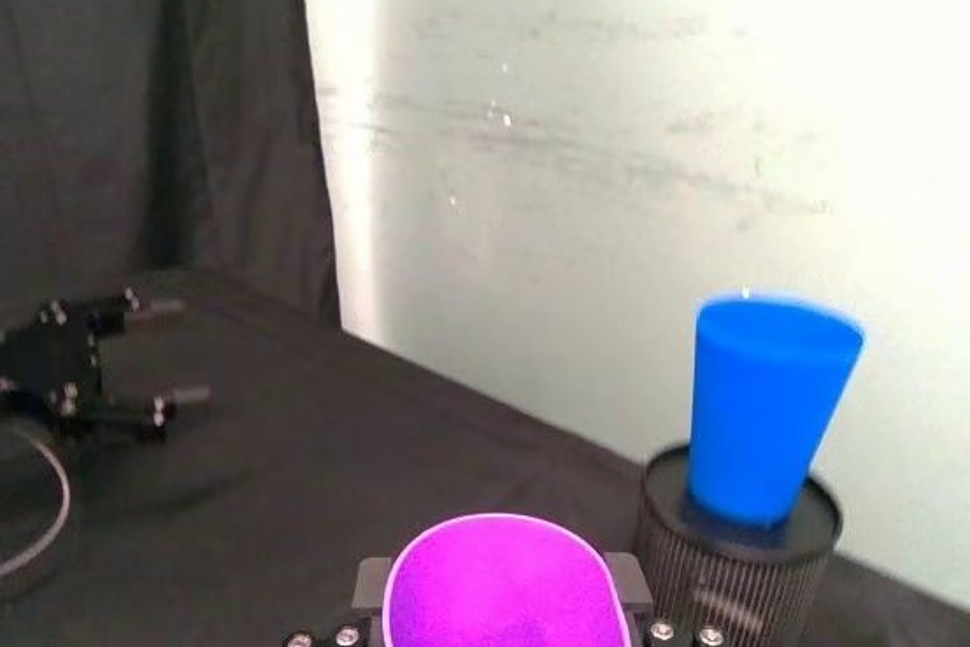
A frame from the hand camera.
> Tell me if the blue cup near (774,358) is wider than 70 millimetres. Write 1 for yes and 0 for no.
0
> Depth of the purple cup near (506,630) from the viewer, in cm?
Somewhere near 17 centimetres.
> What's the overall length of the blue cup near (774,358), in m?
Looks like 0.10 metres.
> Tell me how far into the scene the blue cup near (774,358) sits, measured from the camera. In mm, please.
That's 250 millimetres.
